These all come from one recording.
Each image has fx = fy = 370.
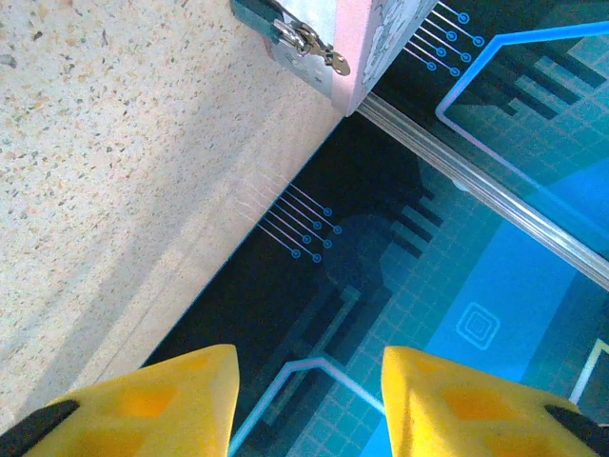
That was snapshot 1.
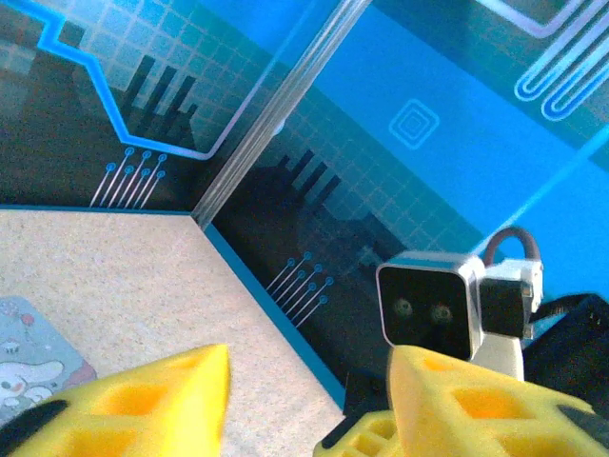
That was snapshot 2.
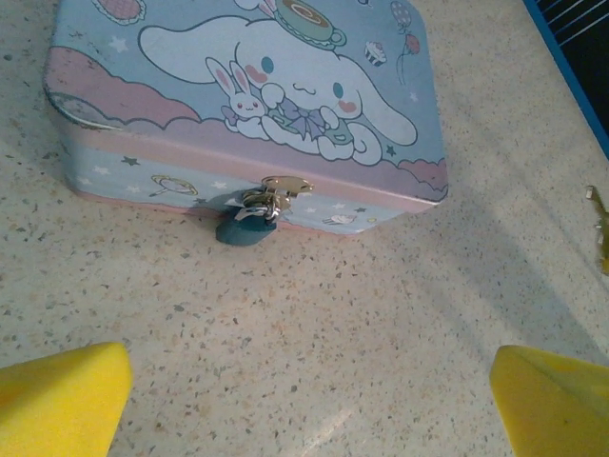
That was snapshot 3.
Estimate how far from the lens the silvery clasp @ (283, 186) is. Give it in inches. It's about 6.1 in away.
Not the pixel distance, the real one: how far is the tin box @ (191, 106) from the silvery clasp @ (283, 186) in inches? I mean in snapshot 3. 1.9 in or so.
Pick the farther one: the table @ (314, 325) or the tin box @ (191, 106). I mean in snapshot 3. The table, it's more distant.
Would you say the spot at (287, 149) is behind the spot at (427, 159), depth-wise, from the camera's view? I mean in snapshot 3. Nope.
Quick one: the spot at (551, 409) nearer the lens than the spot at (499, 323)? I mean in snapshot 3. Yep.
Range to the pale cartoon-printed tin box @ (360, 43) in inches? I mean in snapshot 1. That's 6.4 in.
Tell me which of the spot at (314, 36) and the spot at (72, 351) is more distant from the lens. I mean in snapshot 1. The spot at (72, 351) is farther.
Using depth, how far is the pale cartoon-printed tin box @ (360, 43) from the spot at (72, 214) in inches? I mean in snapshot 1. 6.6 in or so.
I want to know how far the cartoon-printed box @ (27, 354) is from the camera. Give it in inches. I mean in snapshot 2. Maybe 13.7 in.
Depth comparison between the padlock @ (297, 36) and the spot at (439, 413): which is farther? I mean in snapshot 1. The padlock @ (297, 36), by depth.
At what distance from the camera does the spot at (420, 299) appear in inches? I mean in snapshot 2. Estimated at 6.2 in.
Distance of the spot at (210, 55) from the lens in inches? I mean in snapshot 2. Looks like 25.1 in.
